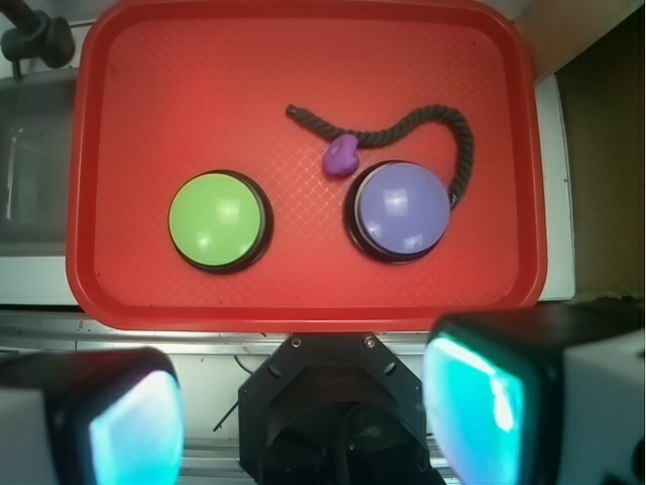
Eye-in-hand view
Q: Tell me how far into the scene pixel (x=77, y=146) sits, measured from the camera. In cm, please. Number only.
A: 27.5
Q: What distance separates pixel (x=354, y=54) from the camera, in cm? Number only.
A: 29.7
Q: Along the viewing direction, how far away is pixel (x=314, y=283), in cm? Number only.
A: 28.4
Q: Compute the depth of pixel (x=152, y=89) in camera coordinates. In cm, please. Number only.
A: 28.9
Q: If I'm looking through this camera, how far away is pixel (x=536, y=110), in cm? Number only.
A: 28.8
Q: what is distance of pixel (x=122, y=164) to the camera
In cm, please. Number only.
A: 28.6
Q: How far off is pixel (x=607, y=249) from whoever took this picture, in cm? Number only.
A: 26.5
Q: What's the as-the-crow-flies distance from pixel (x=314, y=283) to pixel (x=122, y=164), in cm? Number only.
A: 19.8
